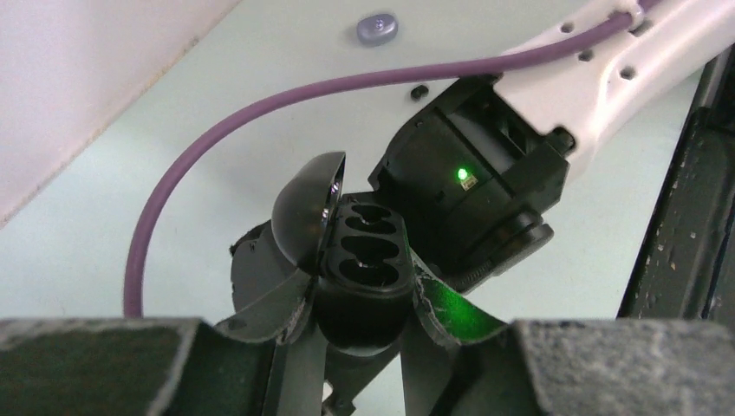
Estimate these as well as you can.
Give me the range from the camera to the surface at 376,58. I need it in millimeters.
It's roughly 562 mm from the lens.

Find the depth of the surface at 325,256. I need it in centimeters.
10.8 cm, roughly.

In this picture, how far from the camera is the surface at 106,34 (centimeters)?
It's about 52.8 cm away.

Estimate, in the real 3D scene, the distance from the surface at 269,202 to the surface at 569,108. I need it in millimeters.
I'd say 381 mm.

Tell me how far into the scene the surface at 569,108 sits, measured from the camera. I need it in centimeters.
Roughly 15.8 cm.

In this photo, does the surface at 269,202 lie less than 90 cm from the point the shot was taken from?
Yes

